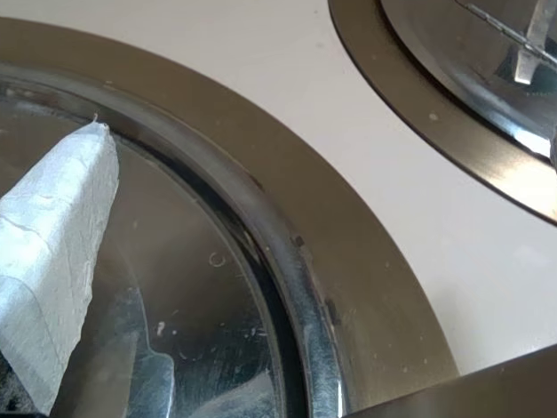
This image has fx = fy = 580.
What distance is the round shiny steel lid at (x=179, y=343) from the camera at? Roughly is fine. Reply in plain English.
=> It's roughly 6 inches from the lens.
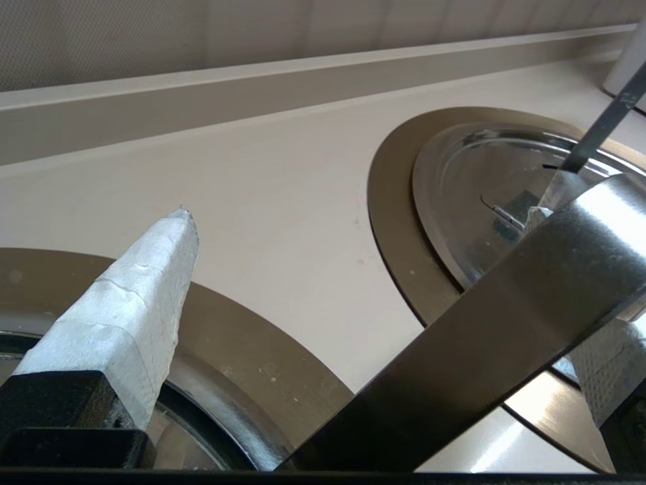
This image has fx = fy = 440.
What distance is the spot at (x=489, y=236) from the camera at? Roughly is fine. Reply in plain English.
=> It's roughly 9 inches from the lens.
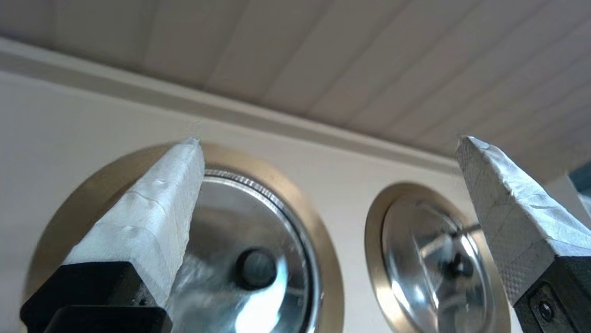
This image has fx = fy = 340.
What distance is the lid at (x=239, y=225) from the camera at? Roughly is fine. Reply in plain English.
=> It's roughly 15 inches from the lens.
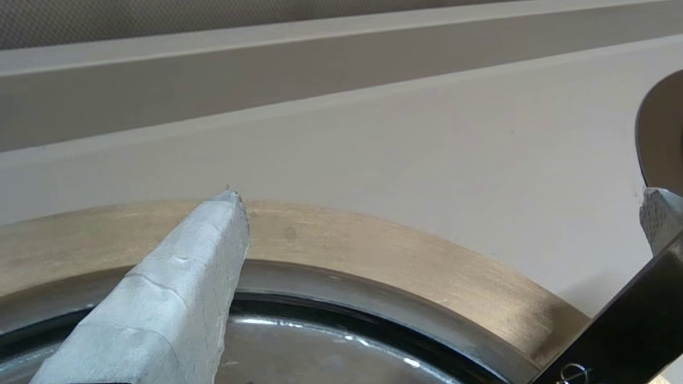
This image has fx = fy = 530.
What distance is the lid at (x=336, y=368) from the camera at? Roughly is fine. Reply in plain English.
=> It's roughly 6 inches from the lens.
